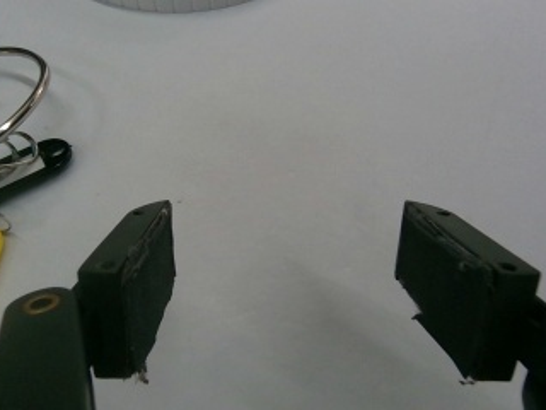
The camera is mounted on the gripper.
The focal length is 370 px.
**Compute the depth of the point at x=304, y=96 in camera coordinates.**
Maybe 18.1 cm.

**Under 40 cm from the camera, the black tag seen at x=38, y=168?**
yep

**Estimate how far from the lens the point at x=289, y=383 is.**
It's 11.8 cm away.

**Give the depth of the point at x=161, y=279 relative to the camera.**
It's roughly 8.3 cm from the lens.

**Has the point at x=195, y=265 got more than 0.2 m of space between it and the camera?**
nope

